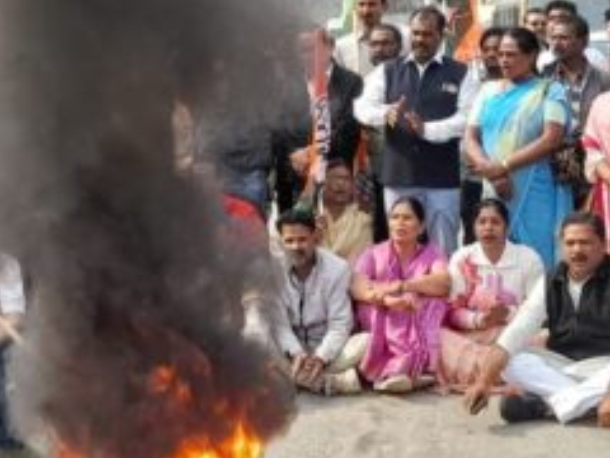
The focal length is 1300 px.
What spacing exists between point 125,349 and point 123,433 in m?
0.26

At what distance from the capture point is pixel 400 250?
7524 millimetres

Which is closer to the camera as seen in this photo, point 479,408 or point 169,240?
point 169,240

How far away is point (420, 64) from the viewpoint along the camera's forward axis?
8284 millimetres

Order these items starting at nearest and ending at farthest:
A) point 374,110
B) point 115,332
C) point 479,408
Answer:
point 115,332
point 479,408
point 374,110

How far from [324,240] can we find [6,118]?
15.2 feet

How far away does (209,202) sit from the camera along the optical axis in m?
4.24

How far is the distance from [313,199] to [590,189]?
6.22 feet

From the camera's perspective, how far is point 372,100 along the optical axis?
8.27 meters

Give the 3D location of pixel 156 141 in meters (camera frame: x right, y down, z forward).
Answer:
(-0.46, -0.27, 3.99)

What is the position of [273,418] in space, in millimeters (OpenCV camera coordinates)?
(-104, 625, 4281)

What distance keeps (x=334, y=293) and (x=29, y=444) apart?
2146mm

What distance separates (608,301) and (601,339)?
0.21 meters

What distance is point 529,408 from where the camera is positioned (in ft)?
21.4

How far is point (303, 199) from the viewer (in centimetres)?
888

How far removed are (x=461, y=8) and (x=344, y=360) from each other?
13.9 feet

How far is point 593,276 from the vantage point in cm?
693

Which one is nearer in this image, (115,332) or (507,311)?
(115,332)

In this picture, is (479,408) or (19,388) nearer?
(19,388)

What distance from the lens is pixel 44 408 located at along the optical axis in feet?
13.4

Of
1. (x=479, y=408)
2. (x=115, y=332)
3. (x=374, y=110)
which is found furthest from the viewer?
(x=374, y=110)

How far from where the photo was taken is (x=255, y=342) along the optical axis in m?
4.39

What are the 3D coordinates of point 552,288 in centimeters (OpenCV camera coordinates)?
(136, 33, 709)
